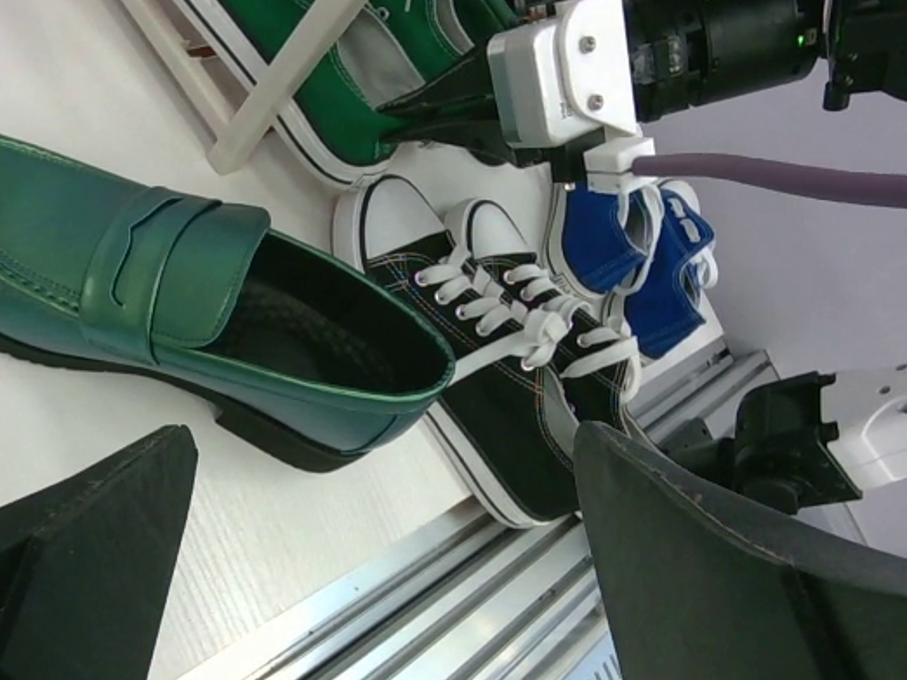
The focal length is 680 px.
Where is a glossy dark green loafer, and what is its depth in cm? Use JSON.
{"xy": [65, 265], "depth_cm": 27.6}
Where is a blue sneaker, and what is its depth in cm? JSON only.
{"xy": [659, 310], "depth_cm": 56.8}
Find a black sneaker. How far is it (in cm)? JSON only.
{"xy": [504, 418], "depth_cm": 41.3}
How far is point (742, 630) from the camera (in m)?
0.078
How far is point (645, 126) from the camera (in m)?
0.786
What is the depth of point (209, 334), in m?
0.273
